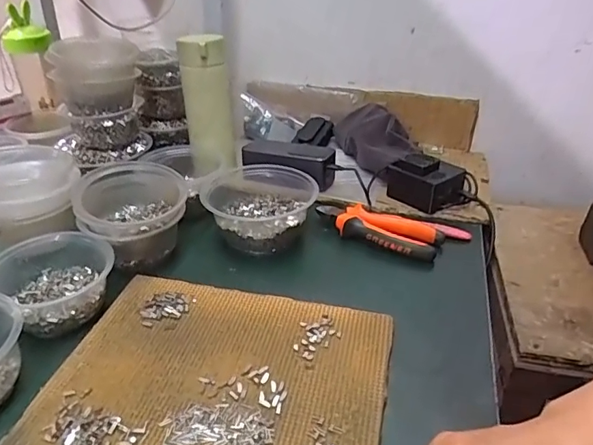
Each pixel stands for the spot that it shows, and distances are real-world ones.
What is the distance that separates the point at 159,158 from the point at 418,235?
0.357 metres

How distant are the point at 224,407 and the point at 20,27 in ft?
2.299

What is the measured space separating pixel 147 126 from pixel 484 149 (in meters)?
0.540

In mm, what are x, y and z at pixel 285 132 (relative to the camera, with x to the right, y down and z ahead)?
(-19, -153, 812)

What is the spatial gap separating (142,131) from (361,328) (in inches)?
18.09

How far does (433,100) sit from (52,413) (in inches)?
26.26

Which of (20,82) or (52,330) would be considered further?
(20,82)

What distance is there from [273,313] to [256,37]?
987mm

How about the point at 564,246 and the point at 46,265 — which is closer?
the point at 46,265

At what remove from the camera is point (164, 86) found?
0.711 m

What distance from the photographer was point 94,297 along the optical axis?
17.51 inches

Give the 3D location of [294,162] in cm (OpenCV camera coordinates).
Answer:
(-0.3, -8.2, 65.6)

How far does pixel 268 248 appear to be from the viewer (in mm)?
548

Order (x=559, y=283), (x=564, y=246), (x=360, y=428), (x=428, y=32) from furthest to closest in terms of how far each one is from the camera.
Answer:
(x=428, y=32) → (x=564, y=246) → (x=559, y=283) → (x=360, y=428)

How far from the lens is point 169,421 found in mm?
357

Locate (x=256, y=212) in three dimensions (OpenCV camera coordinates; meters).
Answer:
(-0.051, -0.013, 0.609)

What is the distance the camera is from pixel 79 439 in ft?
1.121

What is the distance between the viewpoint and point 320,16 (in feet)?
3.317

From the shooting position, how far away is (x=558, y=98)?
71.2 centimetres

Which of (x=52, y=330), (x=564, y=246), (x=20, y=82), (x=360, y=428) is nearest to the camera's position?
(x=360, y=428)

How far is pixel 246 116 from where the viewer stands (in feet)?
2.712

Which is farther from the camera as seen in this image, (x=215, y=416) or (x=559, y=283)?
(x=559, y=283)

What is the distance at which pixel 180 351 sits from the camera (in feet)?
1.373
